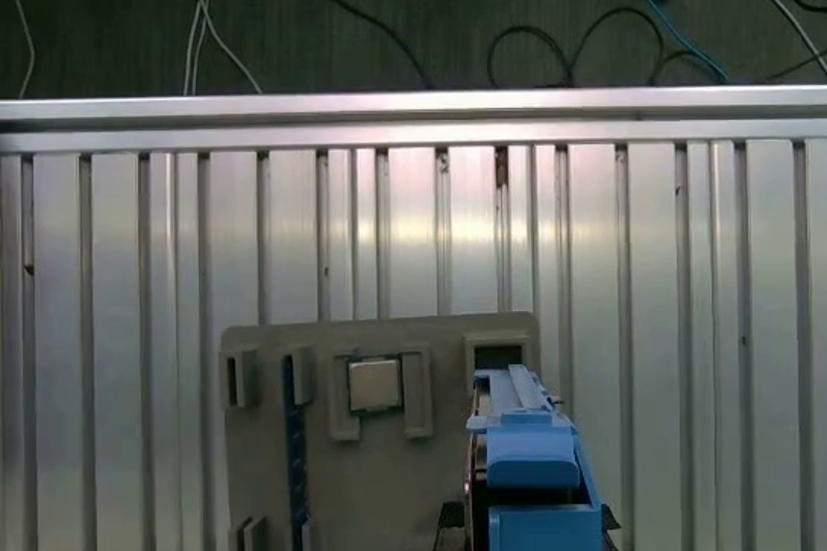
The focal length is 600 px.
Q: What's the processor chip's width?
A: 33 millimeters
Q: From this vantage point, how far off is the grey tray?
A: 391 millimeters
Q: what depth is the processor chip at
A: 382 millimeters
